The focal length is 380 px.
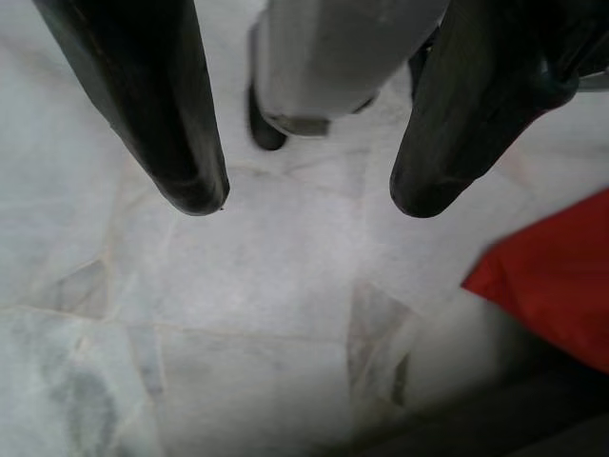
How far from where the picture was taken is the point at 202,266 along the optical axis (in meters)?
0.607

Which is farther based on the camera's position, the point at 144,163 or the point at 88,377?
the point at 88,377

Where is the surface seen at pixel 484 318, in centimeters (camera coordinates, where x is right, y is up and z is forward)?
(33.9, -17.2, 70.8)

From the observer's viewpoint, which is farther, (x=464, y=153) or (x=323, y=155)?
(x=323, y=155)

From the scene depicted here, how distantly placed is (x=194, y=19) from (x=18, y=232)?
2.138 feet

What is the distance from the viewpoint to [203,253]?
606 millimetres

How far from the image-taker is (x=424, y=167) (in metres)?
0.081

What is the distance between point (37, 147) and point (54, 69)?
0.118 metres

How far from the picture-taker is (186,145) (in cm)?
6.7

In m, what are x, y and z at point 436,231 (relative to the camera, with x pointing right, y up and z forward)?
(0.230, -0.006, 0.664)

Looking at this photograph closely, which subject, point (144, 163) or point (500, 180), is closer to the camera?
point (144, 163)

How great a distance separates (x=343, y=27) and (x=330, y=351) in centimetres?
59.4

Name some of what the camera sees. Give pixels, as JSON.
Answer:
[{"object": "red pillow", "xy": [562, 276]}]

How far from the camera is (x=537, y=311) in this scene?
1.846 ft

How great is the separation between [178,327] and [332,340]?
26.1cm

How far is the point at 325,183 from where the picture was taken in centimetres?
62.7

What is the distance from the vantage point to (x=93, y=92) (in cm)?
6.0

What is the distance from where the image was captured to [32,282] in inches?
22.48
